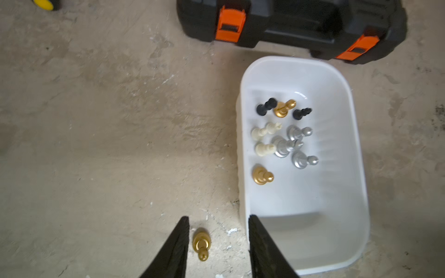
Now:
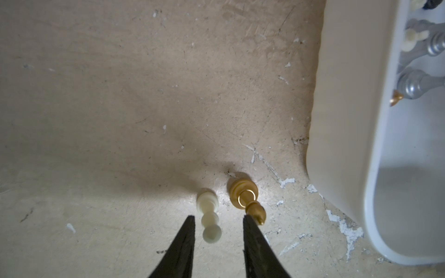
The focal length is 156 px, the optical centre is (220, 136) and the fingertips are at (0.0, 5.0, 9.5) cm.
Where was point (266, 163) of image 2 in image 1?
[216, 219]
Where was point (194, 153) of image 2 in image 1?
[169, 217]
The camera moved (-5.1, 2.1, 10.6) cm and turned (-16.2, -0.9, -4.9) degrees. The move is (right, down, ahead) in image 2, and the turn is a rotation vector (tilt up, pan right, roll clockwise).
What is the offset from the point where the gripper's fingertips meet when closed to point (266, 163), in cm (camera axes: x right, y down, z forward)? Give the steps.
Match in image 1: (216, 219)
Lens distortion: small
With the camera's turn undone = (216, 219) rotated by (16.2, 0.9, 4.9) degrees = (214, 168)
Disparity in x = 214 - 266 = -52 px
Pixels from centre = 214 - 220 = -6 px
Depth = (focal length * move right - pixels from centre * move ahead) / disparity = (156 * (-5.1) - (-6) * 10.6) / (-52) = (-795.6 - (-63.6)) / (-52) = -732 / (-52) = 14.1 cm
Right of the camera ≈ 4.1 cm
Down from the camera ≈ 2.3 cm
From the fingertips = (right, down, depth) - fingertips = (4.1, 2.3, 14.1) - (0.0, 5.0, 9.5) = (4.1, -2.7, 4.6) cm
Is that point where the fingertips would close? no
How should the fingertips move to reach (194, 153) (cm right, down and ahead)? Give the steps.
Match in image 1: (169, 217)
Lens distortion: small
With the camera's turn undone = (169, 217) rotated by (16.2, 0.9, 4.9) degrees = (172, 163)
Disparity in x = 172 - 194 = -22 px
Pixels from centre = 172 - 220 = -48 px
Depth = (focal length * move right - pixels from centre * move ahead) / disparity = (156 * (-5.1) - (-48) * 10.6) / (-22) = (-795.6 - (-508.8)) / (-22) = -286.8 / (-22) = 13.0 cm
Right of the camera = (x - centre x) * depth / focal length = (194 - 220) * 13.0 / 156 = -2.2 cm
Down from the camera = (y - centre y) * depth / focal length = (153 - 136) * 13.0 / 156 = 1.4 cm
From the fingertips = (right, down, depth) - fingertips = (-2.2, 1.4, 13.0) - (0.0, 5.0, 9.5) = (-2.2, -3.6, 3.5) cm
Is that point where the fingertips would close? no
